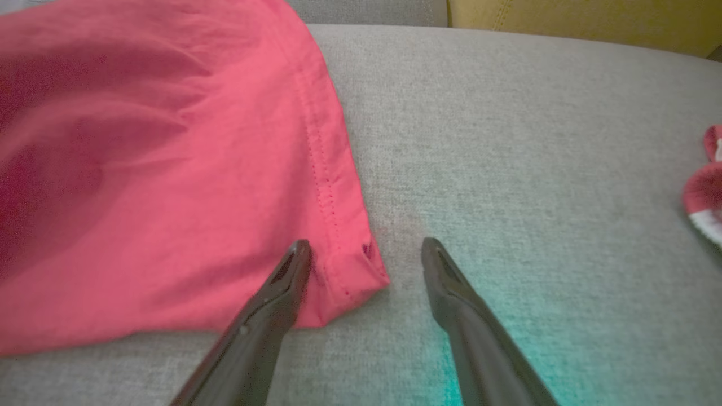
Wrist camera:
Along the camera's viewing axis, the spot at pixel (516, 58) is 167 millimeters out.
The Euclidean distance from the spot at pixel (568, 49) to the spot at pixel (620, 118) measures 65 millimeters.
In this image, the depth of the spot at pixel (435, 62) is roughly 162 millimeters.
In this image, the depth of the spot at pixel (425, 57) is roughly 164 millimeters.
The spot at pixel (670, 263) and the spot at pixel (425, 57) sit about 154 millimeters from each other.
